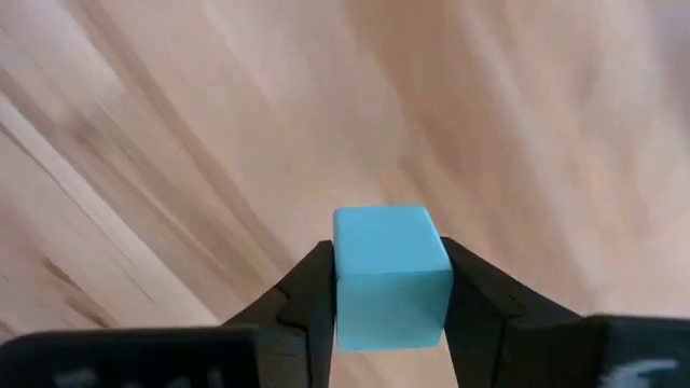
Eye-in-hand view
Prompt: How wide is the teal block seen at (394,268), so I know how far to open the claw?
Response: 2.8 centimeters

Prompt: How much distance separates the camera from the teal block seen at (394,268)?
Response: 8.2 centimeters

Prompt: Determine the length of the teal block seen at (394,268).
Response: 3.9 centimeters

